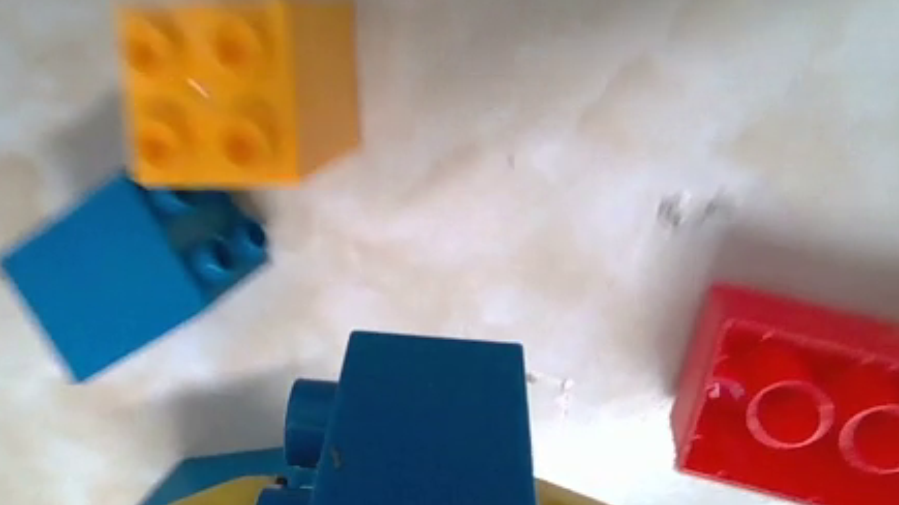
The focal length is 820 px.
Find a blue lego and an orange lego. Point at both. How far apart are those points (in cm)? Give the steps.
Blue lego: pixel (137, 259), depth ≈ 15.8 cm
Orange lego: pixel (242, 83), depth ≈ 13.6 cm
Gap in the image plane ≈ 3.9 cm
Depth gap = 15.8 − 13.6 = 2.2 cm
Distance = √(gap in the image plane² + depth gap²) = √(3.9² + 2.2²) = 4.5 cm
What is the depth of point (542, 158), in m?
0.165
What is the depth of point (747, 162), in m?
0.155
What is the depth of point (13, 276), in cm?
16.7
